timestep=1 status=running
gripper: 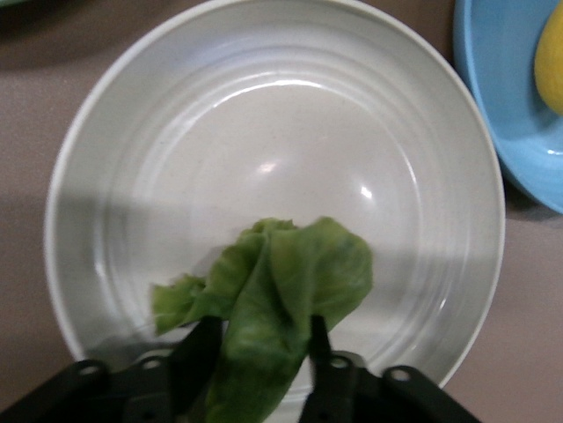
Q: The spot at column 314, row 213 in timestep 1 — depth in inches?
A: 6.3 in
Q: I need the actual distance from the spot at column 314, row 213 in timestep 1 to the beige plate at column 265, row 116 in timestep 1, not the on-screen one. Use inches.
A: 2.0 in
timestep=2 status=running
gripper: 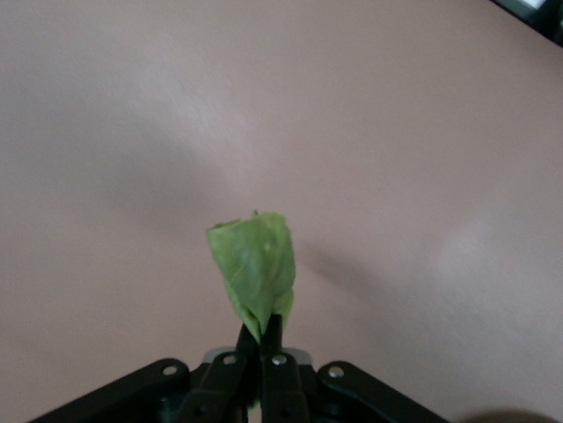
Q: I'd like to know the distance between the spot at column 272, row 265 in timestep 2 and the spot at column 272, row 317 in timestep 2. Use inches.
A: 1.0 in
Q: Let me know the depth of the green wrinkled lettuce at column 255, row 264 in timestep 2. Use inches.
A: 5.6 in
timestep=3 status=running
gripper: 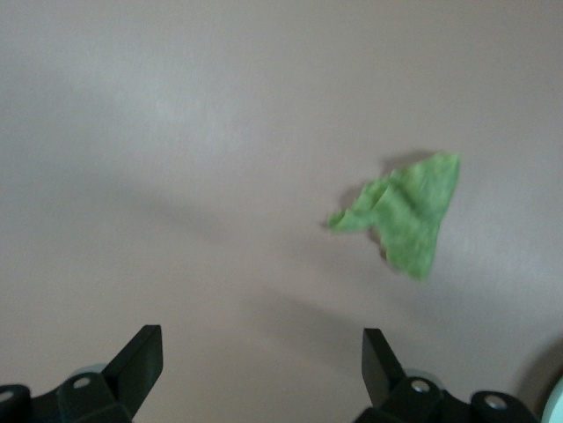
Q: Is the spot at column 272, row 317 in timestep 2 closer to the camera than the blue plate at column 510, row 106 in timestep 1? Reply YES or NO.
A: YES
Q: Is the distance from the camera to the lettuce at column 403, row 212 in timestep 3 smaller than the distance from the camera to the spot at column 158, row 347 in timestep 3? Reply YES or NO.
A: NO
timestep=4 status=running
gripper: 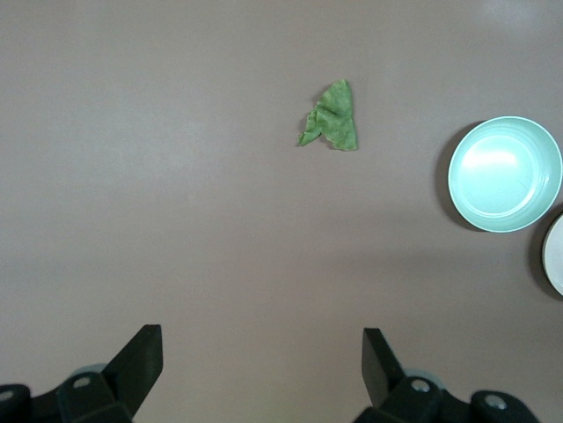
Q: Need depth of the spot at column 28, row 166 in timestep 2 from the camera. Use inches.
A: 13.3 in
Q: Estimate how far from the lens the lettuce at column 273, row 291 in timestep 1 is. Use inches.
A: 5.2 in
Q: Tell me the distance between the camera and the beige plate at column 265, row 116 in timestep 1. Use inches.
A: 5.9 in
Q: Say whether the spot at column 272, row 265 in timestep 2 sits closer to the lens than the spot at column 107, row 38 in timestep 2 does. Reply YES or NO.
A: YES
